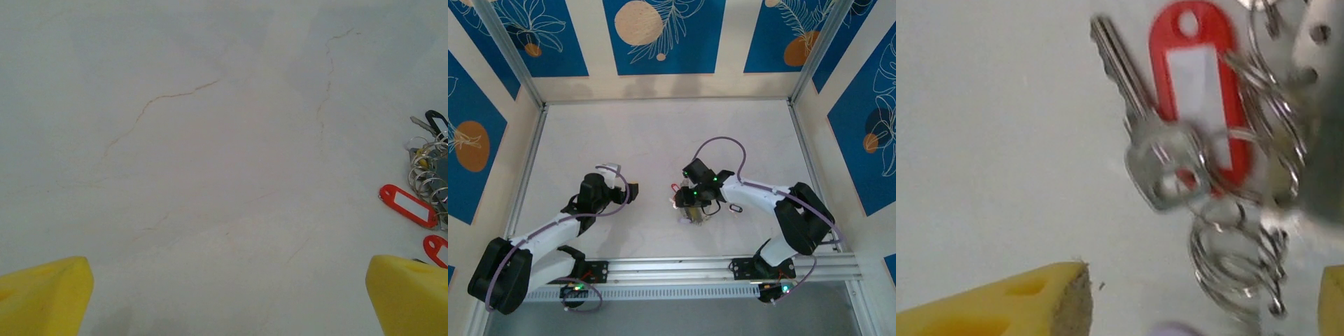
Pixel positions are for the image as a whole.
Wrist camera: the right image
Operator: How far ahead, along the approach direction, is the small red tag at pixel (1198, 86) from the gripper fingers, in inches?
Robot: 1.8 inches
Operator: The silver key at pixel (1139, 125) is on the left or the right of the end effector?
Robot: left
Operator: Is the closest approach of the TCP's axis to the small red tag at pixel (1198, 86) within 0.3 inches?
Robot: no
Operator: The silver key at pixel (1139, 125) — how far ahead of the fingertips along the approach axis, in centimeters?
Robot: 5.0 centimeters
